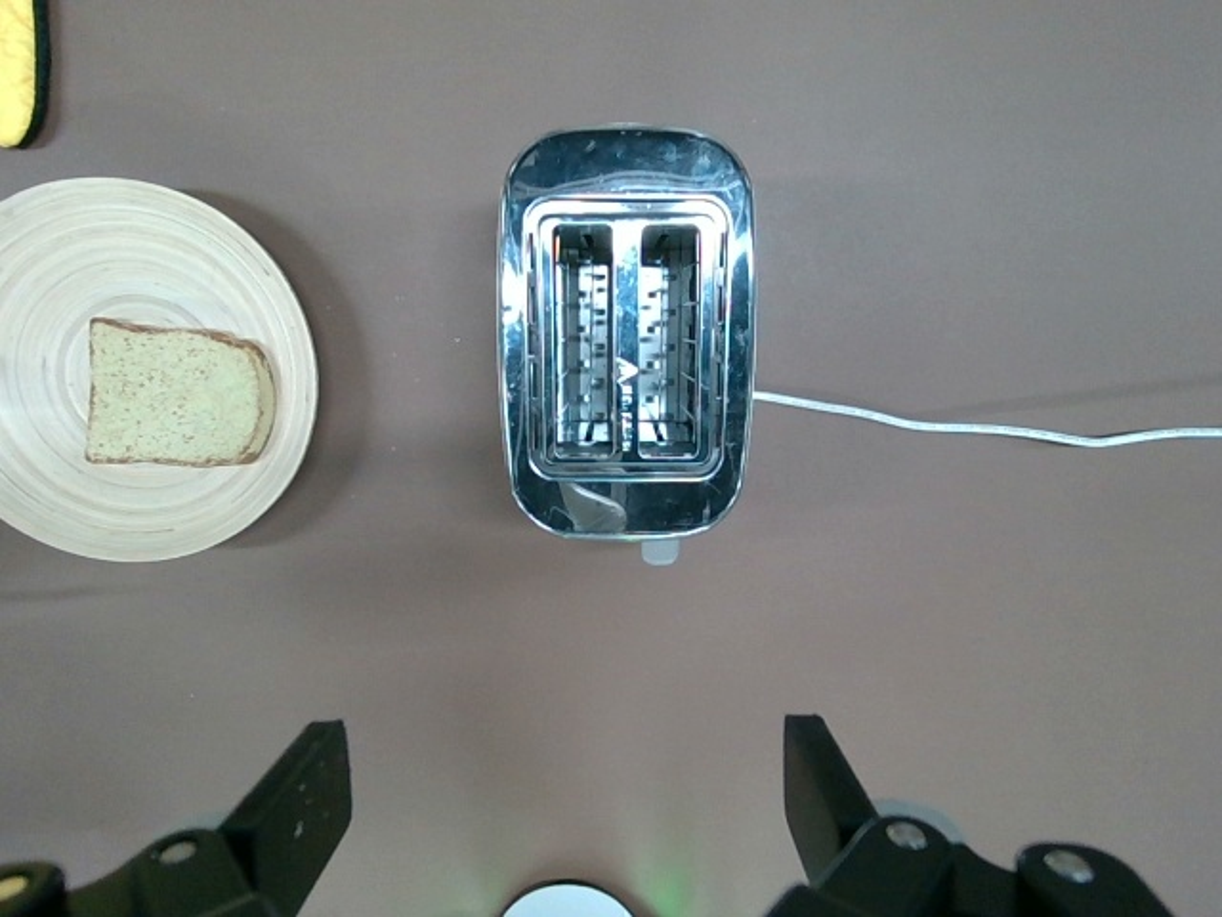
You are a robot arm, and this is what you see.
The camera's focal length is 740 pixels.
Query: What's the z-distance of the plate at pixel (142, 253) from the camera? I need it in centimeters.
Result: about 59.0 cm
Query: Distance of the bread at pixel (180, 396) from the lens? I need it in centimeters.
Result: about 60.2 cm
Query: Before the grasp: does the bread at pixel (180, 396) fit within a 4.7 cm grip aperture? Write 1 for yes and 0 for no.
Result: 0
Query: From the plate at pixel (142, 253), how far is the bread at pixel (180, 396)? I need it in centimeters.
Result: about 11.8 cm
